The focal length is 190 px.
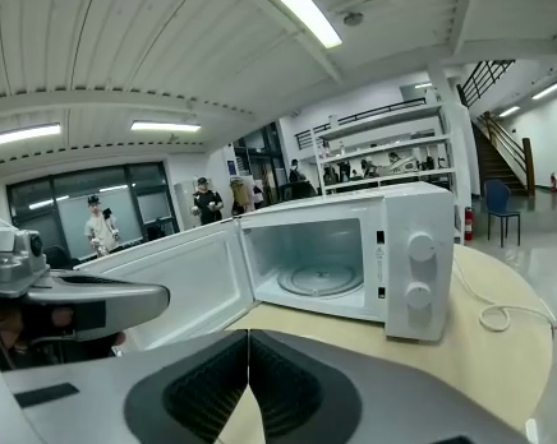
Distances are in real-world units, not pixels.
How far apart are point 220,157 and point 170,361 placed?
6.069 metres

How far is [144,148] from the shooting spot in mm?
3704

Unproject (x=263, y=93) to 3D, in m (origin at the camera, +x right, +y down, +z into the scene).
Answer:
(-0.211, -2.378, 3.249)

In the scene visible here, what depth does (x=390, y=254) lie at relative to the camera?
0.288 metres

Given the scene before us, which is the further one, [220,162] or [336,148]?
[220,162]

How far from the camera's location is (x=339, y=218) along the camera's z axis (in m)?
0.346

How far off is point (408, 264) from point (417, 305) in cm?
6.6

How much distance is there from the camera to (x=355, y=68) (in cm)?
282.2

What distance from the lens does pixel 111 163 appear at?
3.262 meters

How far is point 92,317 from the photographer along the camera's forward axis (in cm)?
7.8

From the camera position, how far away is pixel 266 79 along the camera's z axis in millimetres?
2810

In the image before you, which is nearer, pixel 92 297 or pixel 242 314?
pixel 92 297

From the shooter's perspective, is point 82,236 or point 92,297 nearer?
point 92,297

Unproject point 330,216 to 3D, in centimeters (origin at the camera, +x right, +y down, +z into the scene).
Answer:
(9.5, -1.1, 35.3)

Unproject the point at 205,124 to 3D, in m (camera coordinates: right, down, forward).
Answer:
(-1.526, -2.142, 3.762)

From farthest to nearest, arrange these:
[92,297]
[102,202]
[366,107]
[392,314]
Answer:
[366,107] > [102,202] > [392,314] > [92,297]

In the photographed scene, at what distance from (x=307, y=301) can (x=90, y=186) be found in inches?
188.67

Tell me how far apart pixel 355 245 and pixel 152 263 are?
22.14 inches

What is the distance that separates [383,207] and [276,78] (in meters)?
3.476

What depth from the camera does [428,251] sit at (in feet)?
0.784

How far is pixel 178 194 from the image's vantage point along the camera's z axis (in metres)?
4.281

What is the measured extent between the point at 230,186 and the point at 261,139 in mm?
1829

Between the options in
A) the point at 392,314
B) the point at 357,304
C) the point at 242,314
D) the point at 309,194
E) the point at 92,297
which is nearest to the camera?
the point at 92,297
